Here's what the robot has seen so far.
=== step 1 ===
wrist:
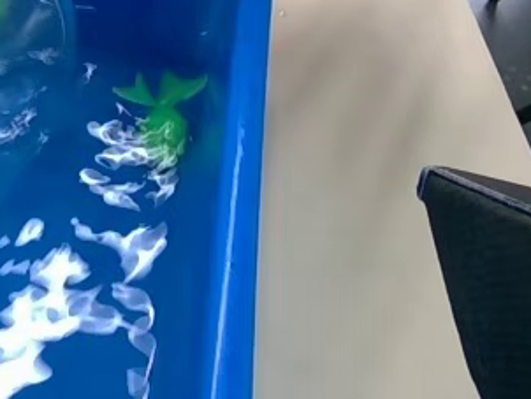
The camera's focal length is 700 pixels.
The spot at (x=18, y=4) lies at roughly 21.9 cm from the camera.
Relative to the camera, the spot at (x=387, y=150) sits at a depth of 32.9 cm.
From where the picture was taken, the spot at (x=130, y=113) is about 25.5 cm away.
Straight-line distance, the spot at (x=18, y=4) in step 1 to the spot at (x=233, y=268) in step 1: 12.3 cm.
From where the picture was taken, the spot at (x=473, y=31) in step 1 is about 40.2 cm away.
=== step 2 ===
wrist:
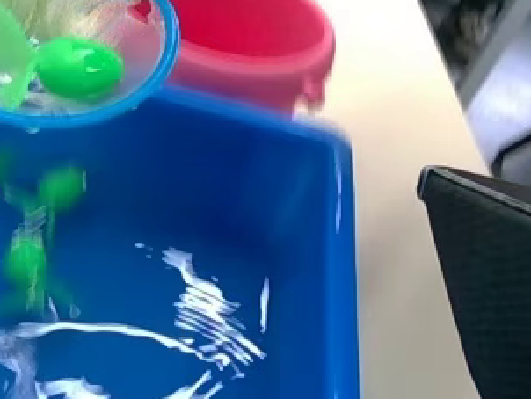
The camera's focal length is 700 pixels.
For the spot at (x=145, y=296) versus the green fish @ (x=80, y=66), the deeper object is the spot at (x=145, y=296).
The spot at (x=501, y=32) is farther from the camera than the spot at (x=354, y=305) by 94.3 cm.
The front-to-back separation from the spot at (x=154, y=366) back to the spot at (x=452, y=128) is 22.6 cm.
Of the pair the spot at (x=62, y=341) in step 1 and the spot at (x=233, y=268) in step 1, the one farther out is the spot at (x=62, y=341) in step 1.
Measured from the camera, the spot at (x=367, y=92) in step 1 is 35.3 cm away.
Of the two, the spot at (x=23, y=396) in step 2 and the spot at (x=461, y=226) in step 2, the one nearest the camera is the spot at (x=461, y=226) in step 2.
